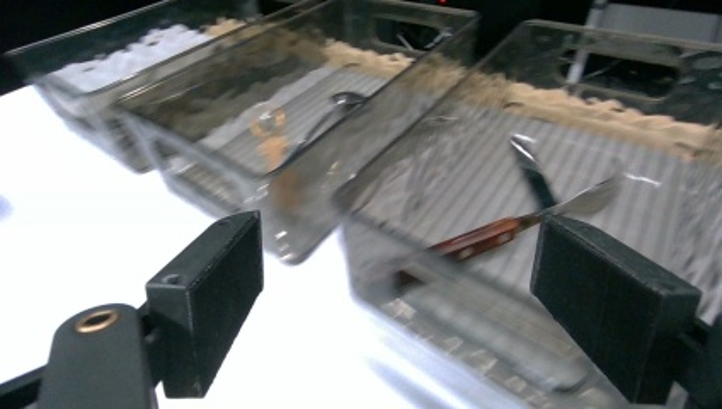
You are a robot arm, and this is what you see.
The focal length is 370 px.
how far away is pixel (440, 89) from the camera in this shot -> 31.0 cm
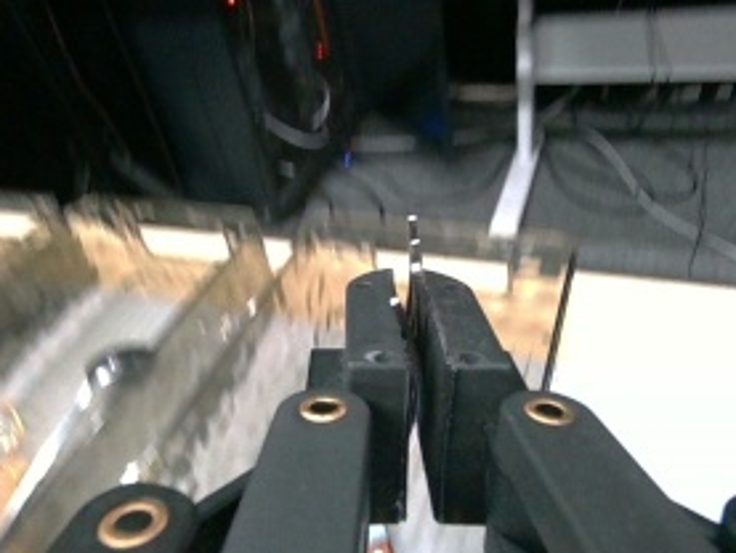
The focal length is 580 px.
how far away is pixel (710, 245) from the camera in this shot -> 131.6 cm
